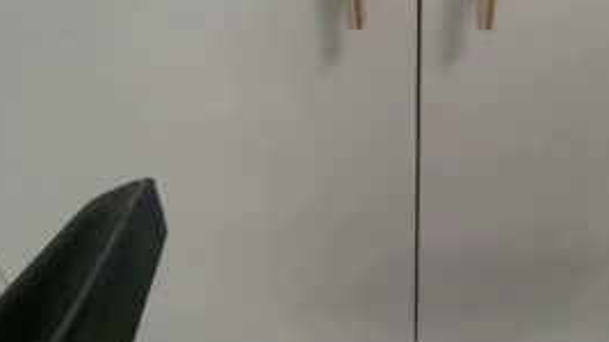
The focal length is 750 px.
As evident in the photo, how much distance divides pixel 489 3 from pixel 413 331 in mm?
391

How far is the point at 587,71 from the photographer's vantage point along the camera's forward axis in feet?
1.626

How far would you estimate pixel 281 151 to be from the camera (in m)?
0.565

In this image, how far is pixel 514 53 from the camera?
0.489 m

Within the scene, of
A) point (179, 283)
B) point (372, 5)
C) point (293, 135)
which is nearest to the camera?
point (372, 5)

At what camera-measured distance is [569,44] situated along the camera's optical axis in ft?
1.574

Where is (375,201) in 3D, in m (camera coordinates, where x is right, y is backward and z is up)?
(0.058, -0.600, -0.025)

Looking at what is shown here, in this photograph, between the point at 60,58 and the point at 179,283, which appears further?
the point at 179,283

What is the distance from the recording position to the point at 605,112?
519mm

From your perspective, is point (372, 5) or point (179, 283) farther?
point (179, 283)

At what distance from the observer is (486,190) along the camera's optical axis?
0.585 m

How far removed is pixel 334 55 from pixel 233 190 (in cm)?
15.4

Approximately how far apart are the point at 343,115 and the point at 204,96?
0.318ft

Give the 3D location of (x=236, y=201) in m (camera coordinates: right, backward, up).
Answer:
(-0.053, -0.608, -0.025)

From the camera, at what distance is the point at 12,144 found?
0.576 metres

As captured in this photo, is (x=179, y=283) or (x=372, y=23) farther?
(x=179, y=283)

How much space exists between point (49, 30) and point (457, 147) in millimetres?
287

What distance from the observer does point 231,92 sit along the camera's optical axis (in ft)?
1.734

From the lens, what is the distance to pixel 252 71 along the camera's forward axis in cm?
51.4

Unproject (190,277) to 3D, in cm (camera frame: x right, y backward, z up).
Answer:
(-10.0, -67.9, -9.5)

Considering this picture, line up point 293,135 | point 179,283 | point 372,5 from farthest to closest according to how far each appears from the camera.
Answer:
point 179,283 > point 293,135 > point 372,5

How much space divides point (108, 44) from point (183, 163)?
0.364ft

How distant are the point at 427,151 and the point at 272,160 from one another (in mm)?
117
